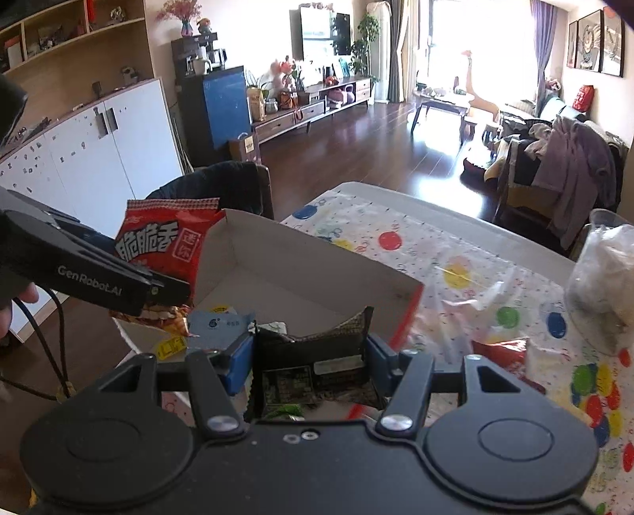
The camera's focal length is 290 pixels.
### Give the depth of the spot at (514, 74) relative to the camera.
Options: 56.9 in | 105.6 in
105.6 in

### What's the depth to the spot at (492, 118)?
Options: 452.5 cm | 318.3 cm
318.3 cm

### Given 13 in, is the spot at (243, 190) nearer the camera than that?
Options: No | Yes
No

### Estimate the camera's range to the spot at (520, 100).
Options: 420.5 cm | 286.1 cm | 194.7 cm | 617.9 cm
286.1 cm

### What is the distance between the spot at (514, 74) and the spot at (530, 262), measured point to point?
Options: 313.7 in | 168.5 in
168.5 in

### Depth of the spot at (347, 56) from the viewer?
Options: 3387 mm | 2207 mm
3387 mm

